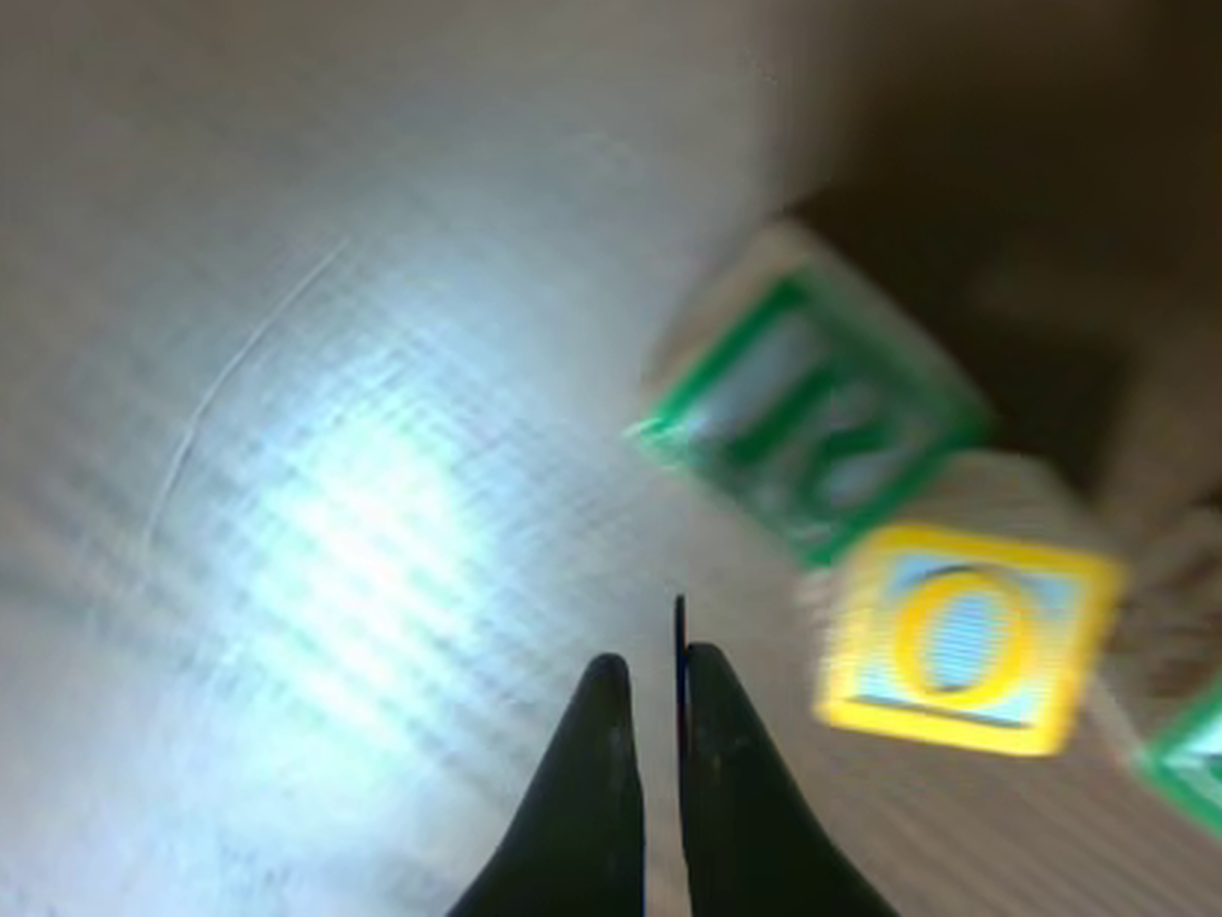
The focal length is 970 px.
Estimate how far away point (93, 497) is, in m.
0.15
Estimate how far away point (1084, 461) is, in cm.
14.1
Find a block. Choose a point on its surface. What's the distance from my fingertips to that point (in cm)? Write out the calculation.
Where the fingertips would meet: at (629, 732), depth ~ 9.5 cm
Block: at (814, 413), depth ~ 10.9 cm
Forward = object depth - fingertip depth = 10.9 - 9.5 = 1.4 cm
Right of the fingertips ~ 2.1 cm
Down from the fingertips ~ -3.1 cm
Straight-line distance = sqrt(forward**2 + right**2 + down**2) = sqrt(1.4**2 + 2.1**2 + (-3.1)**2) = 4.0 cm
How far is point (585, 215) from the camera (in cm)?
13.5
